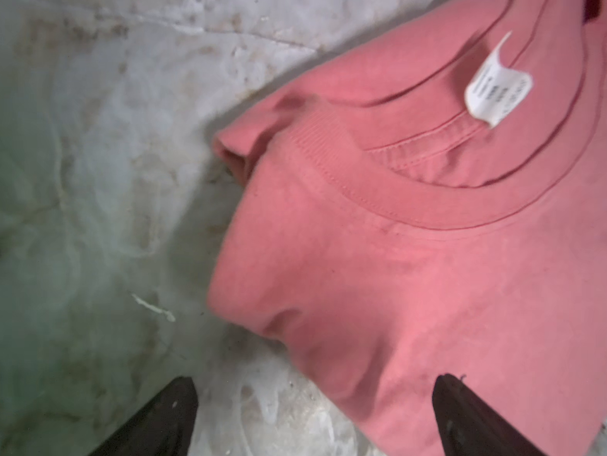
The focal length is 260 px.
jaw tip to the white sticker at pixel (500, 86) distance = 5.6 in
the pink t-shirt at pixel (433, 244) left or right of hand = right
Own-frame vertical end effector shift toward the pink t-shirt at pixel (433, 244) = up
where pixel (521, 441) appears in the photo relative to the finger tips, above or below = below
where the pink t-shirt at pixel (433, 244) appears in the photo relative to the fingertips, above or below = above
